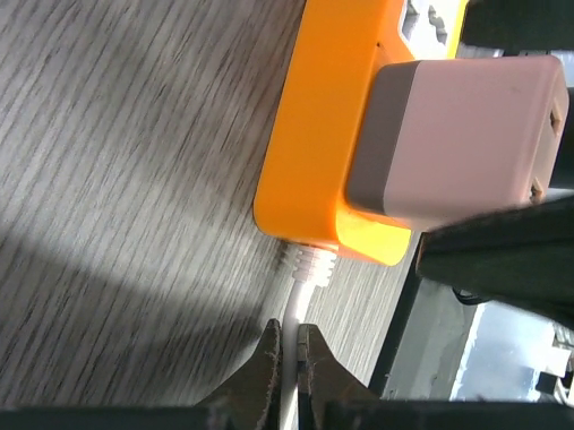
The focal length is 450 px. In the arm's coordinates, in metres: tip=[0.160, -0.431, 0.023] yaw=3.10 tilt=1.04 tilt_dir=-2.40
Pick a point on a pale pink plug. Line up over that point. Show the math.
Pale pink plug: at (461, 125)
Going straight down, the gripper lands at: (271, 322)
Offset right in the picture ≈ -0.001 m
Offset up in the picture ≈ 0.062 m
Picture right, in the arm's axes = (cos(yaw), sin(yaw)) = (cos(3.10), sin(3.10)) = (-0.999, 0.042)
Picture up, in the arm's axes = (-sin(yaw), cos(yaw)) = (-0.042, -0.999)
Move = offset right × picture right + offset up × picture up = -0.001 × (-0.999, 0.042) + 0.062 × (-0.042, -0.999) = (-0.002, -0.062) m
Goal = tip + move = (0.160, -0.431) + (-0.002, -0.062) = (0.158, -0.493) m
Length of the move = √((-0.002)² + (-0.062)²) = 0.062 m
Lined up already (within 0.02 m)? 0.062 ≥ 0.02, so no
